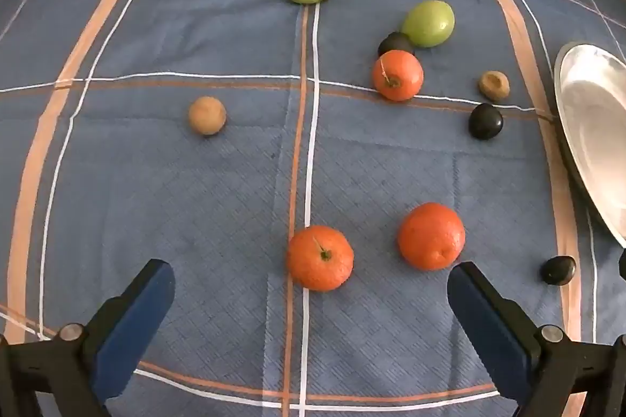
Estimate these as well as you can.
Question: If the camera had to face the small brown fruit at <205, 113> squarely, which way would it rotate, right or left?
Answer: left

Question: In a mirror-image copy of this photo, is the orange at <431, 234> to the right or left of the small brown fruit at <205, 113>?
Answer: left

